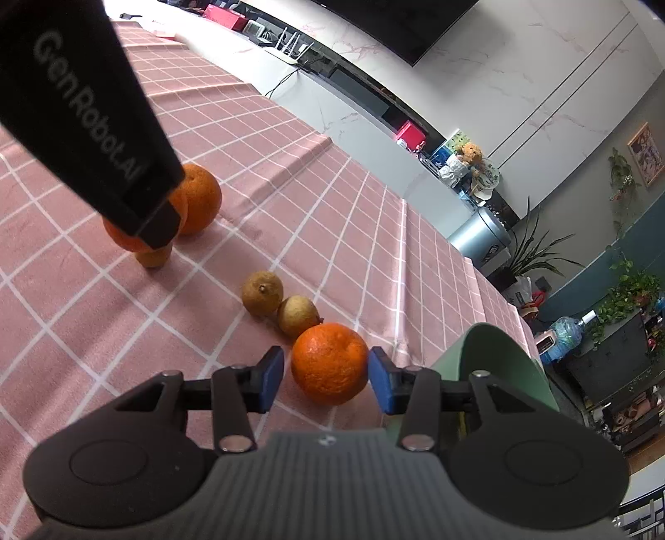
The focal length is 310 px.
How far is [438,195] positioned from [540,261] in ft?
3.004

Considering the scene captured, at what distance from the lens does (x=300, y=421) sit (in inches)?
6.20

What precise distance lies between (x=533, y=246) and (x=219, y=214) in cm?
216.7

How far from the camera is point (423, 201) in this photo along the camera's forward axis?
1.615m

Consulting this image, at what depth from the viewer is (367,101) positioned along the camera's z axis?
1.607m

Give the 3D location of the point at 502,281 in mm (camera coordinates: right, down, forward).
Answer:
(1147, 9, 1826)

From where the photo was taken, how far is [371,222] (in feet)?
1.225

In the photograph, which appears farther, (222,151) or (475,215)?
(475,215)

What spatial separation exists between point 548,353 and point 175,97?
2.537m

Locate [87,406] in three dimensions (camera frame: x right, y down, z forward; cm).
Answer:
(-10.3, 5.4, 9.5)

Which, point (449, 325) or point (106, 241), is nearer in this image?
point (106, 241)

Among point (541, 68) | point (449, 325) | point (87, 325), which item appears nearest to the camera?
point (87, 325)

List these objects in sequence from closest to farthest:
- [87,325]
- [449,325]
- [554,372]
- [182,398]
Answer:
[182,398] < [87,325] < [449,325] < [554,372]

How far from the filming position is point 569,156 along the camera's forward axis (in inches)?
55.67

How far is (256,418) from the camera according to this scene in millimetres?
142

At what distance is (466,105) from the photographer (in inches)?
56.94

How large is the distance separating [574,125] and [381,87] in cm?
124.1

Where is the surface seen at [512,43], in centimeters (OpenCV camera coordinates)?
(102.6, -131.6, 112.5)

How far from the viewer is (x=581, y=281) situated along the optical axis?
1863mm

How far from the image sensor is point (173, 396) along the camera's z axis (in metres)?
0.073

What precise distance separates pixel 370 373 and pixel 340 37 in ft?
6.102

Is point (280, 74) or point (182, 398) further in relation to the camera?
point (280, 74)

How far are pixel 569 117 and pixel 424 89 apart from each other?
3.106 feet
